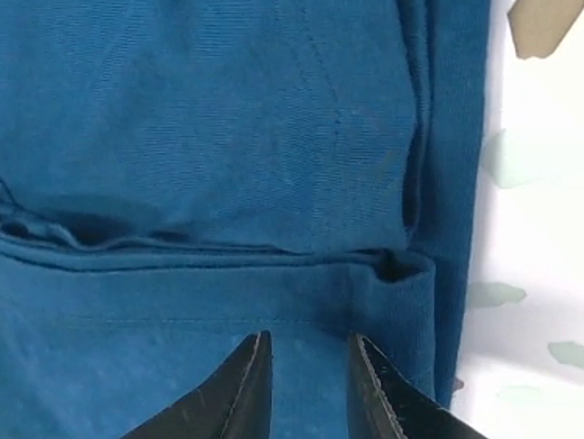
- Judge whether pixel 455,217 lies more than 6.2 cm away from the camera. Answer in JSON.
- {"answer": true}
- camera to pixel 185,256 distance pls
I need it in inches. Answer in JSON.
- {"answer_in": 6.3}
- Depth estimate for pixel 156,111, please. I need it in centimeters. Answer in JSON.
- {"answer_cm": 15.4}
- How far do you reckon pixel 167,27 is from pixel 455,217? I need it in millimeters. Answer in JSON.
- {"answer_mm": 78}
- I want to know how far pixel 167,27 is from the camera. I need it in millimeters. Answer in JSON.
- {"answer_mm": 144}
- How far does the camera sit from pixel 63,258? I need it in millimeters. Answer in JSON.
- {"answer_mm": 174}
